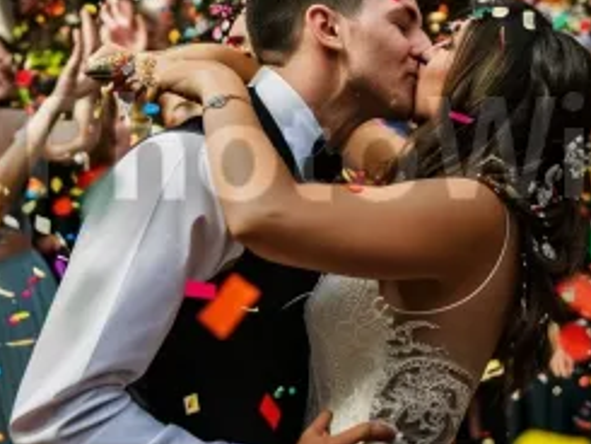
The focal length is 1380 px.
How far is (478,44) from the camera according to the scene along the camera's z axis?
2.27m

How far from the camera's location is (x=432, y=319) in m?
2.08

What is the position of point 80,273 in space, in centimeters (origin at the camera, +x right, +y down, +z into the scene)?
(-30, 7, 196)

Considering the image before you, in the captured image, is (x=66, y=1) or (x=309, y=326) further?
(x=66, y=1)

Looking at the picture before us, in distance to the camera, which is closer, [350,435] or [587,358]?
[350,435]

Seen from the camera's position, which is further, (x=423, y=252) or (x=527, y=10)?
(x=527, y=10)

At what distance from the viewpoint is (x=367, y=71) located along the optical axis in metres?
2.26

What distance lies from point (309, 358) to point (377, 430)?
0.23m

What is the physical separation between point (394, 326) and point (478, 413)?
2.88 metres

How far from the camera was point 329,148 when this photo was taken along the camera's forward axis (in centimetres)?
234

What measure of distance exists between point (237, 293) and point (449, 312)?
321 millimetres

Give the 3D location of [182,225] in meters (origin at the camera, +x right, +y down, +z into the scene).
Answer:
(-0.16, 0.00, 1.97)

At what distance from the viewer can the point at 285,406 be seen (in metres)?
2.19

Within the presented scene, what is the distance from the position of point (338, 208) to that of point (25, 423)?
519 millimetres

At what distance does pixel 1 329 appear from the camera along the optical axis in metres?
4.18

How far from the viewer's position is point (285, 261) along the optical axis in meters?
1.90

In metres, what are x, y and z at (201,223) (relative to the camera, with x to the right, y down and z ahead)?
(-0.14, 0.00, 2.00)

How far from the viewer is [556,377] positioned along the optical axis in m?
4.66

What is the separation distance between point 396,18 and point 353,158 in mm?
1073

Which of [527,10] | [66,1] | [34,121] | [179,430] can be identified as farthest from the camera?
[66,1]

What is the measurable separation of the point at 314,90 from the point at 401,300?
1.29 feet

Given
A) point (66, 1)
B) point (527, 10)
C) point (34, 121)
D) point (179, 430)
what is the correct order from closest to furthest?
1. point (179, 430)
2. point (527, 10)
3. point (34, 121)
4. point (66, 1)

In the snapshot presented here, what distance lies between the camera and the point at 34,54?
27.4 ft
